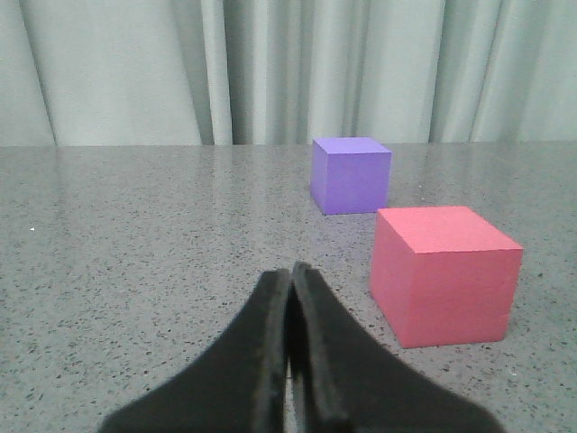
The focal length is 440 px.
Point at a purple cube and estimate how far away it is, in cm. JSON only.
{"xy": [351, 174], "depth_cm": 40.2}
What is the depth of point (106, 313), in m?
0.265
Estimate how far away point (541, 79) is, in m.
0.710
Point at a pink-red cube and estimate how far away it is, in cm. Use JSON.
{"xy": [444, 272], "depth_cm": 22.9}
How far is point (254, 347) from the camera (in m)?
0.078
